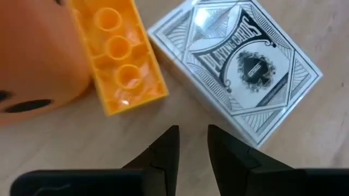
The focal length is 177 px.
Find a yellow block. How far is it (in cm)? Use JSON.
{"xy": [122, 60], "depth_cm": 8.8}
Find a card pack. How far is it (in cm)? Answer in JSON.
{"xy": [240, 71], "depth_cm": 10.0}
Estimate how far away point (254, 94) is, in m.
0.100
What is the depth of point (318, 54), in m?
0.132
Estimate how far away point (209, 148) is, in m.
0.098
